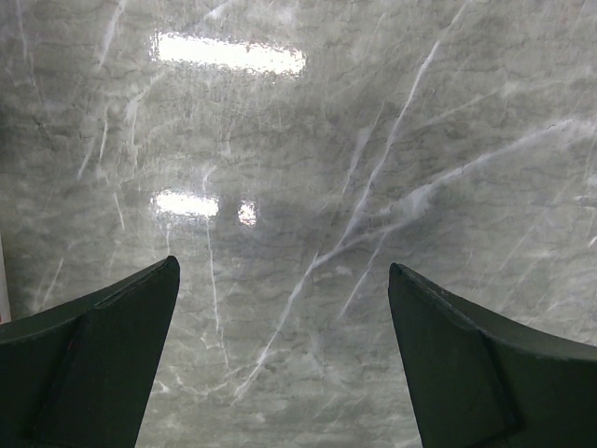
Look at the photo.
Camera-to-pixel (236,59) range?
Looks like 6.7 inches.
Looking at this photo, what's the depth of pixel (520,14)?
I'd estimate 6.4 inches.
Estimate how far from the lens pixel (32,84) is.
Roughly 6.9 inches from the viewpoint.
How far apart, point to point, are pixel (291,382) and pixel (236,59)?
Looks like 7.4 inches.
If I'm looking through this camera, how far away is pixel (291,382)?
9.1 inches or so.
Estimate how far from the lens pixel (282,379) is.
Roughly 9.0 inches.
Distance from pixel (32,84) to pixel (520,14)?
They're about 9.1 inches apart.
